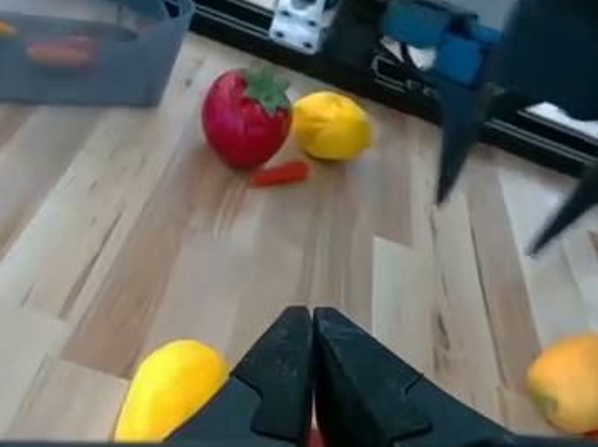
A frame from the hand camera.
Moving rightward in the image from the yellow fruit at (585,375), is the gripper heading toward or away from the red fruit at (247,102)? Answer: away from
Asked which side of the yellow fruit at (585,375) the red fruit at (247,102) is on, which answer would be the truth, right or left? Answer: left
